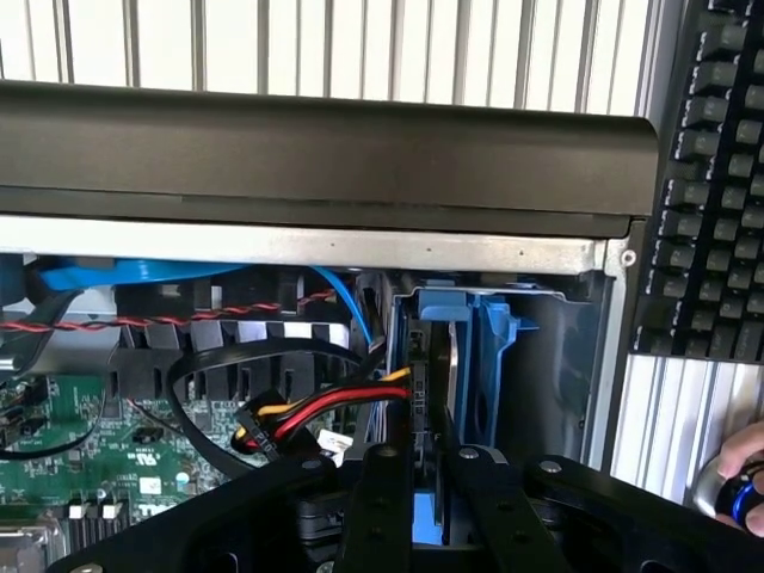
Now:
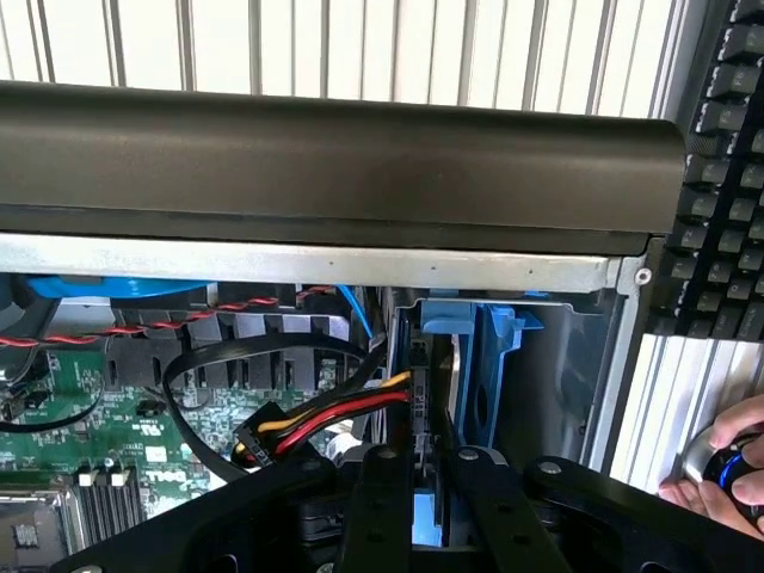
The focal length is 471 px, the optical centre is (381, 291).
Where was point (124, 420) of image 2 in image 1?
[120, 449]
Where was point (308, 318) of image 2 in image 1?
[309, 325]
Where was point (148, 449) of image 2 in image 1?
[142, 480]
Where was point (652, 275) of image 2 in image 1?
[637, 258]
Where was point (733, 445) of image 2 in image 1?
[743, 475]
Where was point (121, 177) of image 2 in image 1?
[139, 162]
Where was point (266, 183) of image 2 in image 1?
[273, 168]
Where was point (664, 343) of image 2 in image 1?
[663, 365]
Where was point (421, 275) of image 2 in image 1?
[418, 256]
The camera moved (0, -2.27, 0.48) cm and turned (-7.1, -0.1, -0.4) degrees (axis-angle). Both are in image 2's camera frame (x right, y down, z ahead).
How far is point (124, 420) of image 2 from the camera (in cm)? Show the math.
In image 1: (120, 449)
Lens distortion: small
Without the rotation = (120, 449) rotated by (7.1, 0.1, 0.4) degrees = (129, 384)
Parallax in y = 384 - 420 = -36 px
Pixels from centre = 384 - 291 = 93 px
Depth = (focal length * move down - pixels from centre * move ahead) / parallax = (471 * (-2.27) - 93 * 0.48) / (-36) = (-1069.17 - 44.64) / (-36) = -1113.81 / (-36) = 30.9 cm
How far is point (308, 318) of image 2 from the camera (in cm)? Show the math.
In image 1: (309, 325)
Lens distortion: small
Without the rotation = (309, 325) rotated by (7.1, 0.1, 0.4) degrees = (310, 266)
Parallax in y = 266 - 318 = -52 px
Pixels from centre = 266 - 291 = -25 px
Depth = (focal length * move down - pixels from centre * move ahead) / parallax = (471 * (-2.27) - (-25) * 0.48) / (-52) = (-1069.17 - (-12)) / (-52) = -1057.17 / (-52) = 20.3 cm
